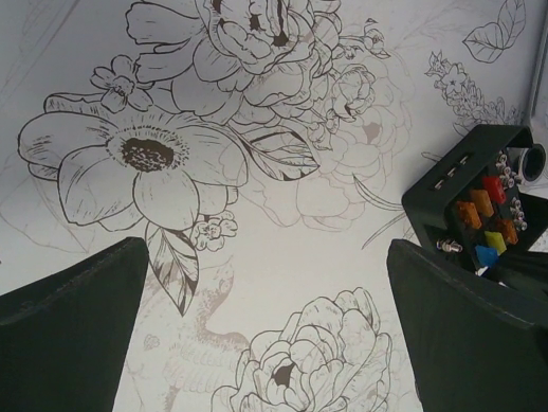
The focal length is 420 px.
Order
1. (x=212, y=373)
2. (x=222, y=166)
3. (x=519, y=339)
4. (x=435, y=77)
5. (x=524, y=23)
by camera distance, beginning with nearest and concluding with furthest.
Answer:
1. (x=519, y=339)
2. (x=222, y=166)
3. (x=212, y=373)
4. (x=435, y=77)
5. (x=524, y=23)

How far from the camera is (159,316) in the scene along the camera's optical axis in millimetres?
206

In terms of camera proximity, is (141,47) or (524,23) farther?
(524,23)

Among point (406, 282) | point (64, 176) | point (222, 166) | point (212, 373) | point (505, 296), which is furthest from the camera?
point (212, 373)

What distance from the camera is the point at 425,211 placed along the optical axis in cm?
25.2

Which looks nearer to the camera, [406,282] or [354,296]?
[406,282]

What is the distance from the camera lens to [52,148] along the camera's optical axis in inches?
6.60

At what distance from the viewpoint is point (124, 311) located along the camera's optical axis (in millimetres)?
130

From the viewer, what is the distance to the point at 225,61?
0.193 m

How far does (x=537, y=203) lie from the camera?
0.291 meters

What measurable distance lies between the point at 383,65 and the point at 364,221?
93 millimetres

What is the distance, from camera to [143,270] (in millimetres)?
149

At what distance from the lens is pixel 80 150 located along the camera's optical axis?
0.567 ft

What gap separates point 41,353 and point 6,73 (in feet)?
0.391

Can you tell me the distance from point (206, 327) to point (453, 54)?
8.78 inches

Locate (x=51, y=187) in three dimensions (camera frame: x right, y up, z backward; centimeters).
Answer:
(-9.3, 0.8, -17.1)

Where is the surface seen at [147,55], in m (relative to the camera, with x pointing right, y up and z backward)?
(-0.055, 0.065, -0.177)

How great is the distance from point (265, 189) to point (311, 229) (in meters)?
0.039

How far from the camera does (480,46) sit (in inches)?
10.63

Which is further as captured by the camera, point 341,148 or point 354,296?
point 354,296

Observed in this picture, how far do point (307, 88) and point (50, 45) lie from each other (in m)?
0.120

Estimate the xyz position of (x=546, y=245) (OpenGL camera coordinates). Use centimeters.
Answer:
(23.8, -3.4, -36.0)

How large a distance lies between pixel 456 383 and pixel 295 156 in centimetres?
14.7
